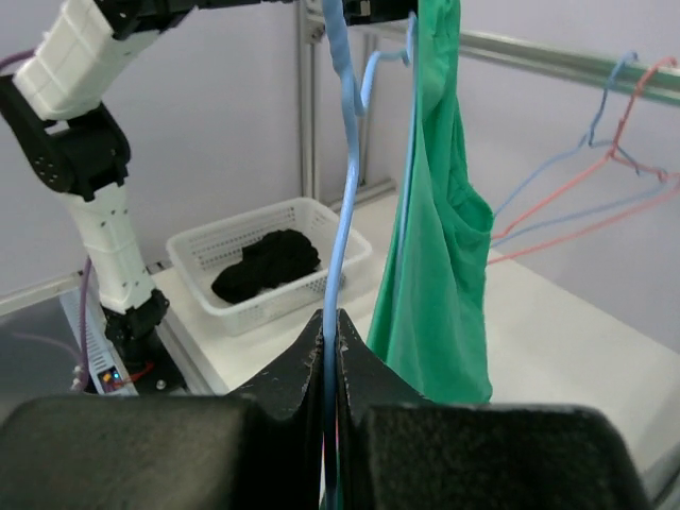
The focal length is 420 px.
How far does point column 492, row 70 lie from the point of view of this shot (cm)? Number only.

85.6

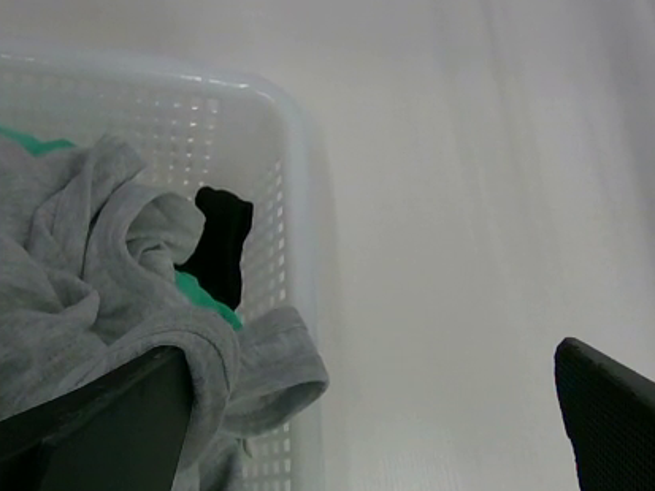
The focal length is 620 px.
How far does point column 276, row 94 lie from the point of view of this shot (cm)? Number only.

38.9

